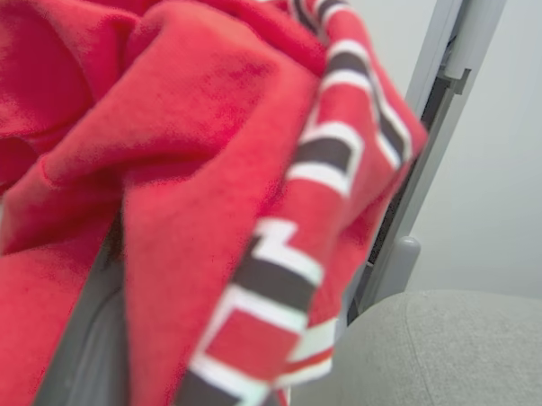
The spot at (459, 189) closer than 1000 millimetres to the lens?

yep

The spot at (541, 6) closer than 1000 millimetres to the lens?

yep

The spot at (464, 166) closer than 400 millimetres to the lens?

nope

The spot at (414, 228) closer than 1000 millimetres to the lens?

yep

